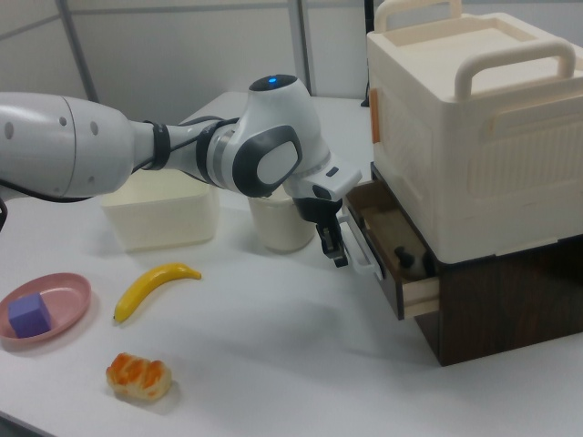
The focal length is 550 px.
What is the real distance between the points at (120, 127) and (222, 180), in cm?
18.9
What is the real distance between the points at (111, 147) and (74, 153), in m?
0.039
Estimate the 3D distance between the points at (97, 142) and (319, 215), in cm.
38.7
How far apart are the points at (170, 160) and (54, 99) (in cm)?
22.6
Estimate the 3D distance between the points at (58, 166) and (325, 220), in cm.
42.9
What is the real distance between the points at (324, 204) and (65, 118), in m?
0.414
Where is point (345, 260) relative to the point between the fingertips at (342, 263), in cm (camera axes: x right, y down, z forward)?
0.5, -0.6, -1.3
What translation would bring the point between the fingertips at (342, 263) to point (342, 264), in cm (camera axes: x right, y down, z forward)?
-0.2, 0.0, -1.7
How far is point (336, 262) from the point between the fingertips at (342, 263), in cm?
2.4
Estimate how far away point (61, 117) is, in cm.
55.3
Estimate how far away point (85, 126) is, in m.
0.562
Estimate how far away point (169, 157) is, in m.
0.771
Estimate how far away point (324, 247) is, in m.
0.876
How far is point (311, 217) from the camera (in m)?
0.866
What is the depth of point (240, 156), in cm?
71.8
